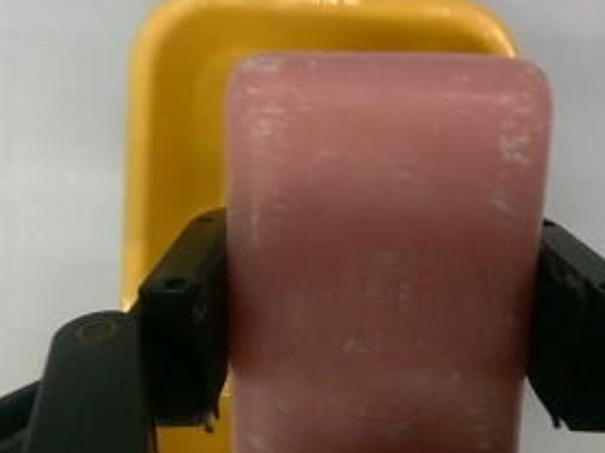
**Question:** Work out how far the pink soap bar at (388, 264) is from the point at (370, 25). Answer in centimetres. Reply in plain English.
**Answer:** Roughly 6.9cm in a straight line.

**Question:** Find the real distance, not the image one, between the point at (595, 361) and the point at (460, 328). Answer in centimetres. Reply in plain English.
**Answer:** Straight line: 1.8cm.

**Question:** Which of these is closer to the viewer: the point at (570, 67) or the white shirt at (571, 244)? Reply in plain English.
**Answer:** This photo doesn't show any white shirt.

